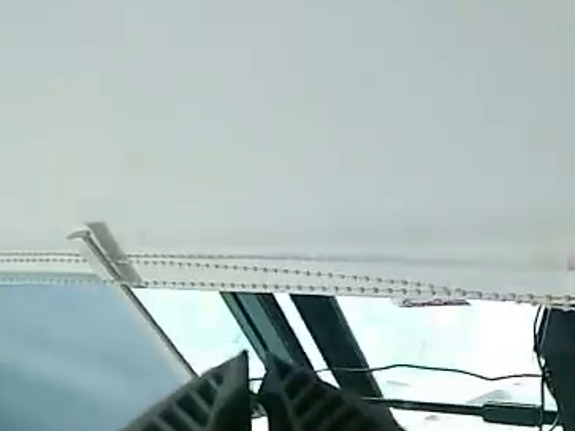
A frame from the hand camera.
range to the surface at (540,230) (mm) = 512
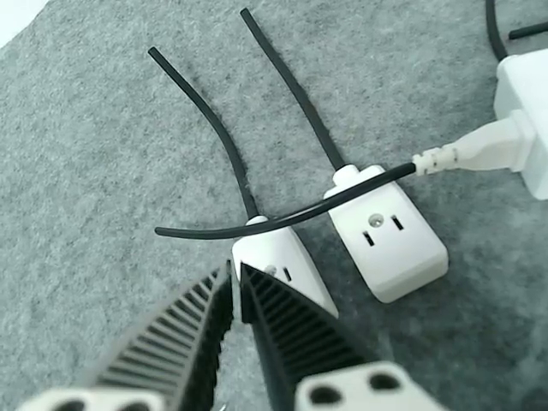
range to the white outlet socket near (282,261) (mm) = 156
